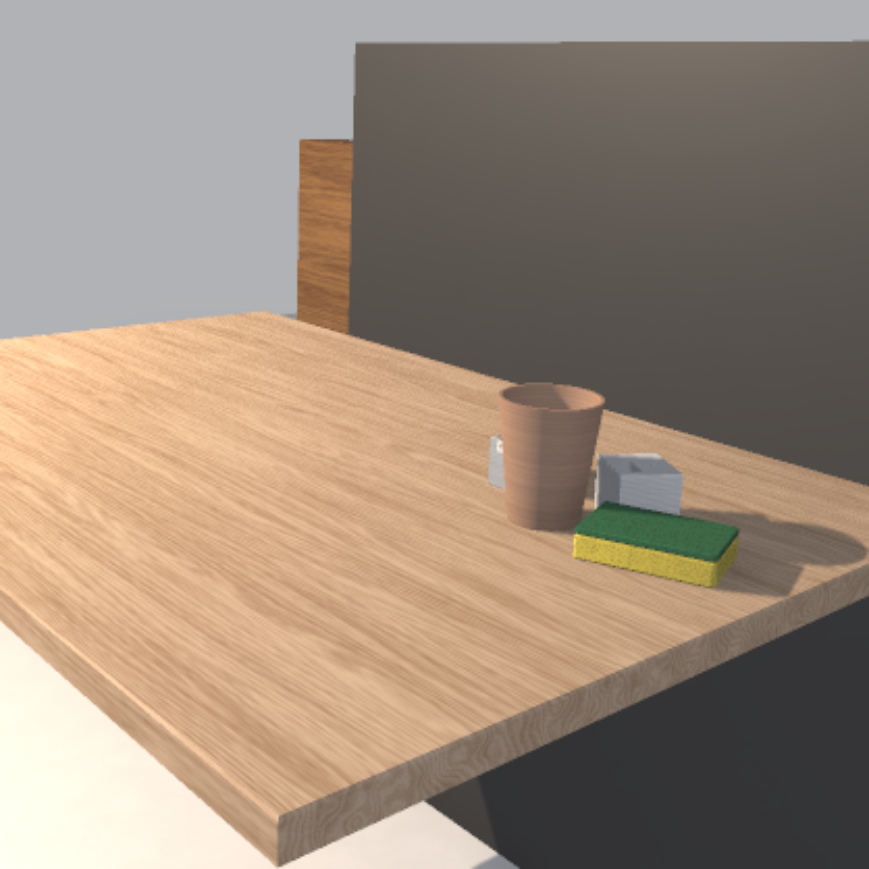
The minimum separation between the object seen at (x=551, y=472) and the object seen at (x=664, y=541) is 1.8 centimetres.
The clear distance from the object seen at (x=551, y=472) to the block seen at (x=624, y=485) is 1.7 centimetres.
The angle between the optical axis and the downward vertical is 74 deg.
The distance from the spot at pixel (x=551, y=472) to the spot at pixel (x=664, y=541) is 11.5 centimetres.
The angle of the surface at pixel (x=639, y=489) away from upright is 0 deg.
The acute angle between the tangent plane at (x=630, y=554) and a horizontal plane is 89 deg.
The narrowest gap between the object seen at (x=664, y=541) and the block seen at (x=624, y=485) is 0.6 centimetres.
